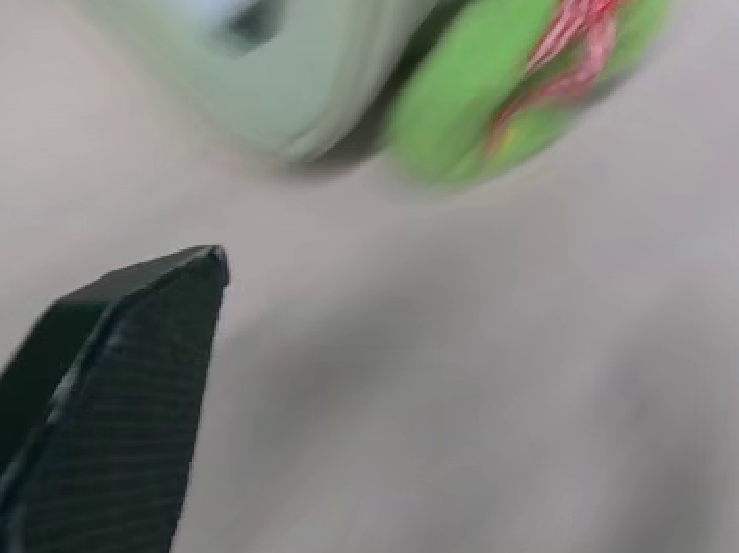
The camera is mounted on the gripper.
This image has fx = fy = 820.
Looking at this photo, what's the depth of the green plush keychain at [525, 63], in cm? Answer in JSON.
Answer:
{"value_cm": 17.0}
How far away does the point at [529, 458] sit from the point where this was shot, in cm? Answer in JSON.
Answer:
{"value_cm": 15.4}
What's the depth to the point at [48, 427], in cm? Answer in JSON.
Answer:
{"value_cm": 6.5}
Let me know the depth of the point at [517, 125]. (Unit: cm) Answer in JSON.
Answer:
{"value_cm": 18.8}
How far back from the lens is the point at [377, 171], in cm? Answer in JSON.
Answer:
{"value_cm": 19.1}
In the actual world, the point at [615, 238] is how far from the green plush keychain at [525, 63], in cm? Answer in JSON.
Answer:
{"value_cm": 4.6}
